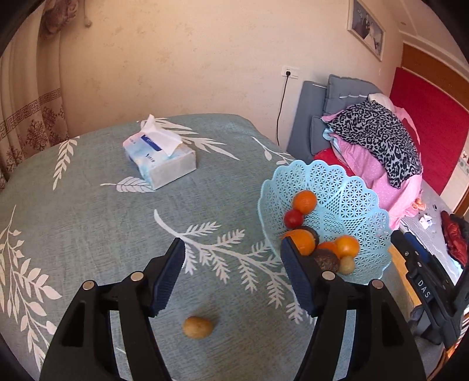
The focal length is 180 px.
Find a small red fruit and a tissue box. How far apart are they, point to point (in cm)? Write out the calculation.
Small red fruit: at (294, 218), depth ≈ 24.0 cm
Tissue box: at (160, 159), depth ≈ 25.7 cm
Difference in the image plane ≈ 21.4 cm
Depth difference = 25.7 − 24.0 = 1.7 cm
Straight-line distance = √(difference in the image plane² + depth difference²) = √(21.4² + 1.7²) = 21.5 cm
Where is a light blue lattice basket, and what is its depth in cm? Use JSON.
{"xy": [352, 199], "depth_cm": 26.5}
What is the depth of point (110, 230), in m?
0.205
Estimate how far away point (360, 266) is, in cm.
18.9
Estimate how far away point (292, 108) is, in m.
1.353
